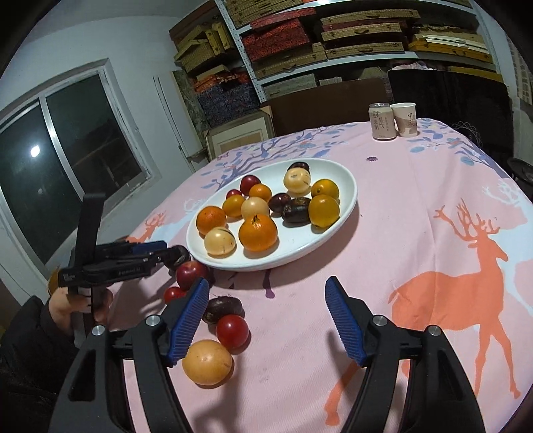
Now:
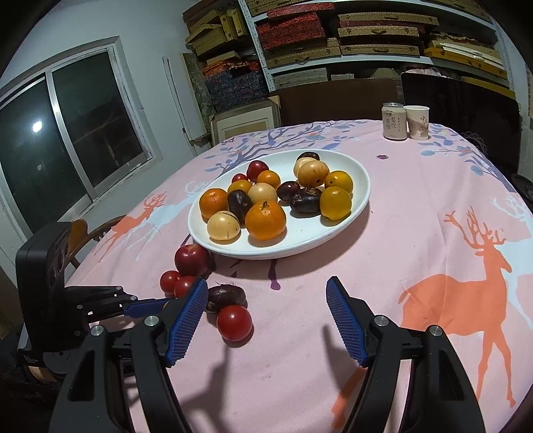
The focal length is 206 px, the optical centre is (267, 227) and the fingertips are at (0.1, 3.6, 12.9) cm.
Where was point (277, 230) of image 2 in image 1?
[269, 241]
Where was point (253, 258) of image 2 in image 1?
[248, 270]
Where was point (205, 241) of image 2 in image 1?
[203, 257]
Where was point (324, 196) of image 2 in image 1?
[312, 205]
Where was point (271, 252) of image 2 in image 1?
[265, 263]
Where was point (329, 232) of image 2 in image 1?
[319, 239]
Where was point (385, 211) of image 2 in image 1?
[375, 213]
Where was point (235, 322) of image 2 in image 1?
[233, 330]
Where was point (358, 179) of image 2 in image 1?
[345, 184]
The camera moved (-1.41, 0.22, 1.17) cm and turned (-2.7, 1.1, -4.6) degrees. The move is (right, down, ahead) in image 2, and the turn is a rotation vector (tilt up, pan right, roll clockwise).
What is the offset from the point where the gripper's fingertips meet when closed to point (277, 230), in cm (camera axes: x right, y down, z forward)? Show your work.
Match in image 1: (269, 241)
Lens distortion: small
Corrected for the turn = (269, 241) rotated by (2.7, -1.1, 4.6) degrees = (264, 231)
Shift in x = 264 − 277 = -13 px
Pixels from centre = 264 − 267 = -3 px
Depth = (focal length × move right − pixels from centre × move ahead) / shift = (206 × (-1.41) − (-3) × 1.17) / (-13) = (-290.46 − (-3.51)) / (-13) = -286.95 / (-13) = 22.1 cm
Right of the camera = (x − centre x) × depth / focal length = (277 − 267) × 22.1 / 206 = 1.1 cm
Down from the camera = (y − centre y) × depth / focal length = (230 − 227) × 22.1 / 206 = 0.3 cm
Offset = (right, down, depth) − fingertips = (1.1, 0.3, 22.1) − (0.1, 3.6, 12.9) = (1.0, -3.3, 9.2) cm
Between the fingers? no
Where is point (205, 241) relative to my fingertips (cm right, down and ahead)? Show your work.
Match in image 1: (203, 257)
Lens distortion: small
Corrected for the turn = (203, 257) rotated by (2.7, -1.1, 4.6) degrees = (197, 242)
Shift in x = 197 − 205 = -8 px, too small to triangulate
Estimated depth ≈ 22.5 cm
Right of the camera ≈ -7.0 cm
Down from the camera ≈ 1.7 cm
Offset = (right, down, depth) − fingertips = (-7.0, 1.7, 22.5) − (0.1, 3.6, 12.9) = (-7.1, -1.9, 9.6) cm
Between the fingers? no
